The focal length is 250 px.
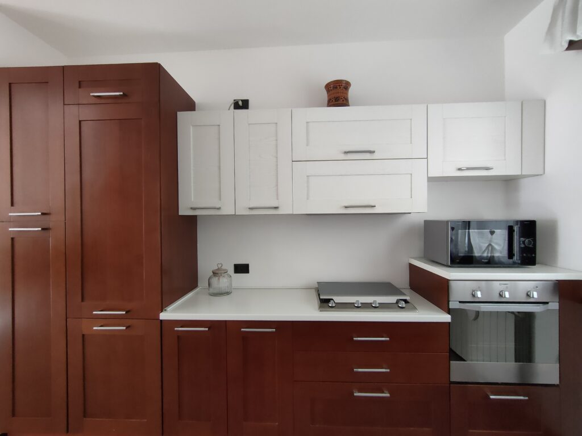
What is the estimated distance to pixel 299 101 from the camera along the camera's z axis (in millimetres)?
1979

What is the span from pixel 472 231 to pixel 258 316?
136 cm

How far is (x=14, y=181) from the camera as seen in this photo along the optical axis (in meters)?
1.48

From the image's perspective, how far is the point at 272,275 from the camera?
2006mm

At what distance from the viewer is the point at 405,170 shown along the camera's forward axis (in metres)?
1.63

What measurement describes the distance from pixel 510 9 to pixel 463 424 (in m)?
2.55

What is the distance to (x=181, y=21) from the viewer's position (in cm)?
170

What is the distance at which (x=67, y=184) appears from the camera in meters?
1.47

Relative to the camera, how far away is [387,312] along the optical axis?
4.75 ft

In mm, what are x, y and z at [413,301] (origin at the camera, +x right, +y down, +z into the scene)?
(797, 546, 1655)

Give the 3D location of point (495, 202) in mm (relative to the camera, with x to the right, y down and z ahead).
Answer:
(1545, -114, 1917)

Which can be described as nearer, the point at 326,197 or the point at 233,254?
the point at 326,197

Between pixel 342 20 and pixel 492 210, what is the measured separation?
175 cm

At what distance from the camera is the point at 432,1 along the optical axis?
157 centimetres

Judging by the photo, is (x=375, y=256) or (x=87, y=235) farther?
(x=375, y=256)

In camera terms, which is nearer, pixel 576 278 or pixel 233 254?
pixel 576 278

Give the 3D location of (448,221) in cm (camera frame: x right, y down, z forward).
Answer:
(96, 2, 155)

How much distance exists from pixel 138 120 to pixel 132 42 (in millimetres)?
922

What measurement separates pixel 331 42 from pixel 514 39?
1.30 meters

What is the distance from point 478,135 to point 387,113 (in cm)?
60

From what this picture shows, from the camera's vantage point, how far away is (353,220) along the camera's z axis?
198 cm
